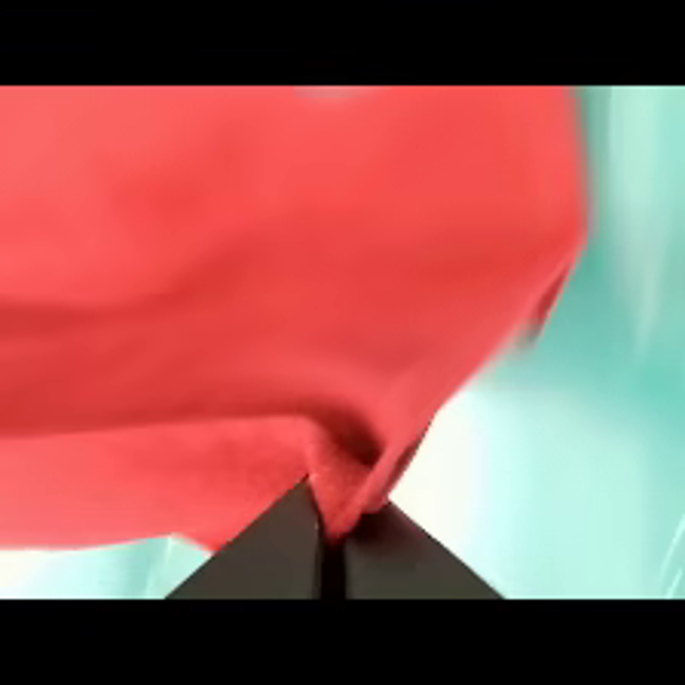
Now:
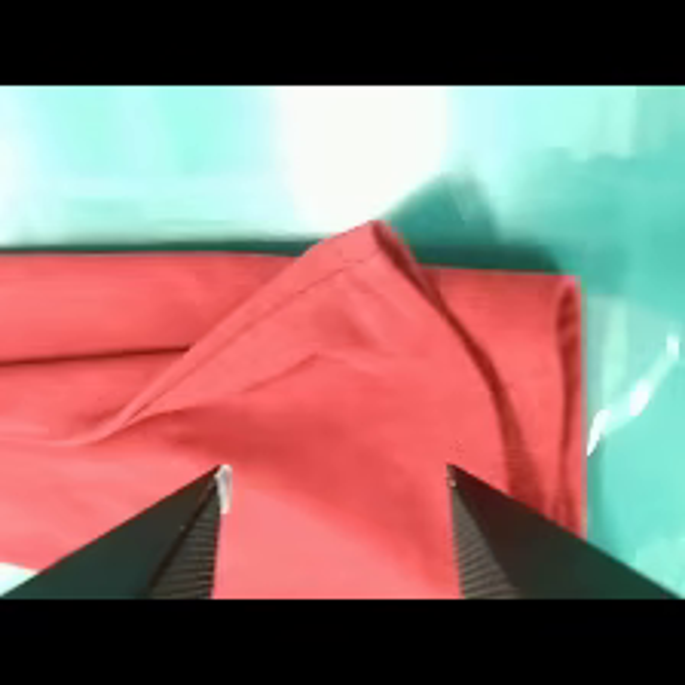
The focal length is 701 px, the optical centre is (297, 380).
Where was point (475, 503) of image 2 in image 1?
on the gripper
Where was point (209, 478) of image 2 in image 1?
on the gripper
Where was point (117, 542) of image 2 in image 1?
on the gripper
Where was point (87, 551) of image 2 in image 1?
on the gripper
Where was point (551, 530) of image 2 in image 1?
on the gripper
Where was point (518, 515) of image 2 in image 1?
on the gripper
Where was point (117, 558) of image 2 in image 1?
on the gripper
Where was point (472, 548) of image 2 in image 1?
on the gripper
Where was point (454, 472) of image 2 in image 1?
on the gripper
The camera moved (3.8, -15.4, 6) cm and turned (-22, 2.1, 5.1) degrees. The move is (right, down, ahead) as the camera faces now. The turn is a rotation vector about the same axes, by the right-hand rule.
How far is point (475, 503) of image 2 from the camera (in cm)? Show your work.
Same point in image 1: it moves with the camera, so can't triangulate
Depth ≈ 14.1 cm
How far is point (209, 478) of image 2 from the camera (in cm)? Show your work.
Same point in image 1: it moves with the camera, so can't triangulate
Depth ≈ 15.7 cm
